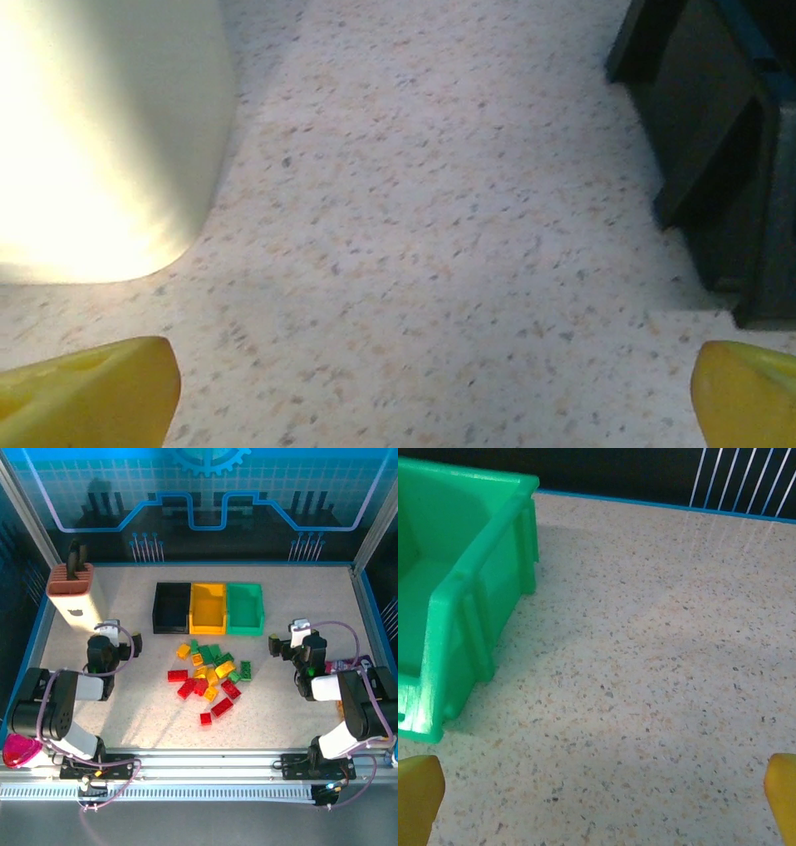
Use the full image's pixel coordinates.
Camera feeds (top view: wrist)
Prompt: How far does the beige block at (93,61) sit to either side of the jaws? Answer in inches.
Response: Close to 3.3 in left.

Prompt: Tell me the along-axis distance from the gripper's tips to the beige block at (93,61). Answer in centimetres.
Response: Around 5.7 cm forward.

